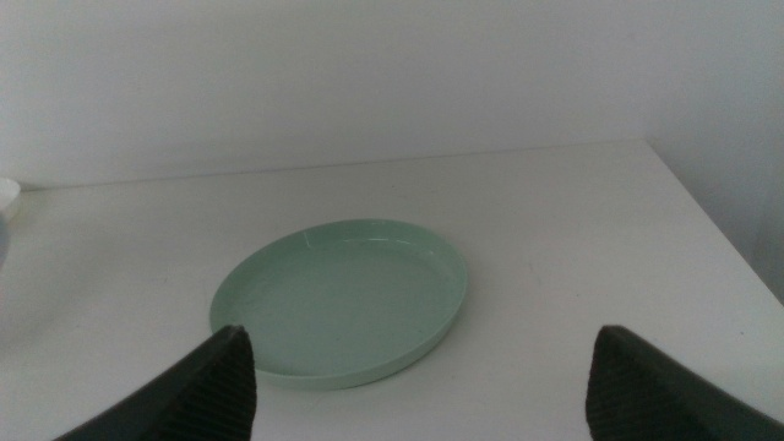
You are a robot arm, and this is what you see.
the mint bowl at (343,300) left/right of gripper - Left
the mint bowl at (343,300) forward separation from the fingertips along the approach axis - 26.2 cm
